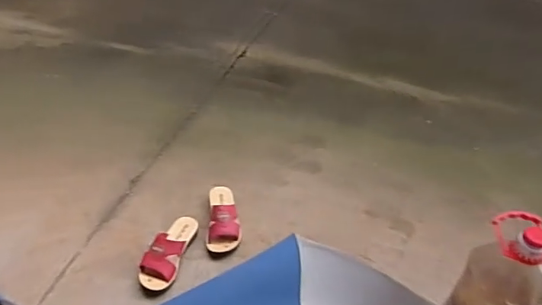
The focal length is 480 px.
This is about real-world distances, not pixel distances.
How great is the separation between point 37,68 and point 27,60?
0.095 meters

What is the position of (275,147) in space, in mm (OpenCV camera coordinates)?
(12, -15, 1594)

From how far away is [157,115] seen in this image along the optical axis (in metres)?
1.697

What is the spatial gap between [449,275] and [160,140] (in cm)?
96.9

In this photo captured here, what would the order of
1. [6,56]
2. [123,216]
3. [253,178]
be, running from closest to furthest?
[123,216]
[253,178]
[6,56]

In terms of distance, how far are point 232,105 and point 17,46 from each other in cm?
101.7

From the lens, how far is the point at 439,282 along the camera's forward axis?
1.227 meters

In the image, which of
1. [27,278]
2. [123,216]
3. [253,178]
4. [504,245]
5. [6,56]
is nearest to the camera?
[504,245]

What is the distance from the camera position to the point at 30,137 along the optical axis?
1.565 m

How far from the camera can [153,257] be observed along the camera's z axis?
3.591ft

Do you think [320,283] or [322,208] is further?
[322,208]

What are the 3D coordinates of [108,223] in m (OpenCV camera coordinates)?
(-0.435, 0.191, 1.252)

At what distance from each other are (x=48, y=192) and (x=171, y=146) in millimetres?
417

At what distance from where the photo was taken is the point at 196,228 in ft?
4.008

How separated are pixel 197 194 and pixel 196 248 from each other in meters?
0.211

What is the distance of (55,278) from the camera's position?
3.588 ft

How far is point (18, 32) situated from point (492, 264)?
7.029 ft

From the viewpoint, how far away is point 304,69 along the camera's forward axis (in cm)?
207.3

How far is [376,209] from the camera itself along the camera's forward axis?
138.3cm

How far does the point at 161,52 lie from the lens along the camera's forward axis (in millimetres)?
2042

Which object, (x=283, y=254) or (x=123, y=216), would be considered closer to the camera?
(x=283, y=254)

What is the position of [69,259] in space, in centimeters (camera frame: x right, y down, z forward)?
(-49.5, 26.3, 114.0)

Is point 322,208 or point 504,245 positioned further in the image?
point 322,208
